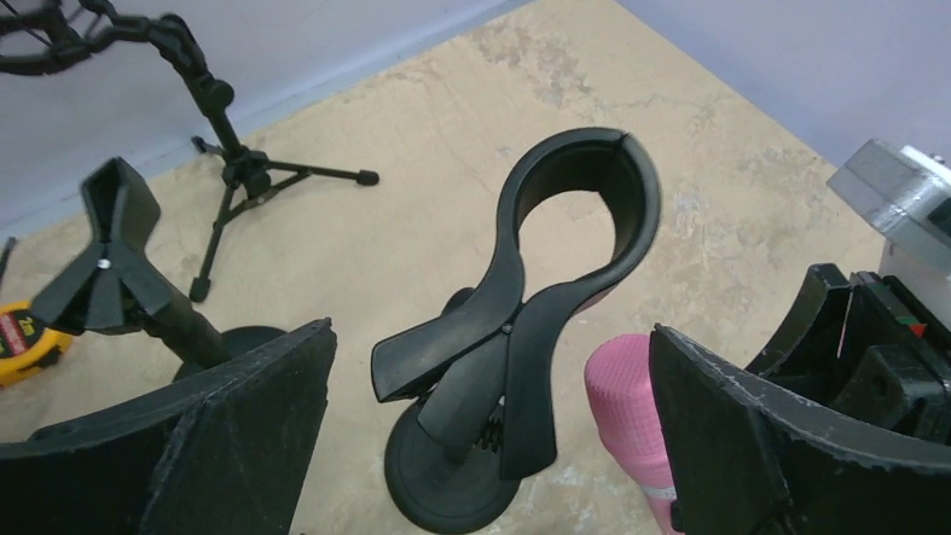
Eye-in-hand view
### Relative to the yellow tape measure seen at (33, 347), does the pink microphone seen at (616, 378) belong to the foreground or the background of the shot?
the foreground

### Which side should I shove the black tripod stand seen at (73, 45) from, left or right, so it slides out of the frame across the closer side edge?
right

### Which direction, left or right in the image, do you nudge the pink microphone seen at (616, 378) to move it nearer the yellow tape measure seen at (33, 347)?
left

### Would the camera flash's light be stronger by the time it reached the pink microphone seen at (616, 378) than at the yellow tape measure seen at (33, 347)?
yes

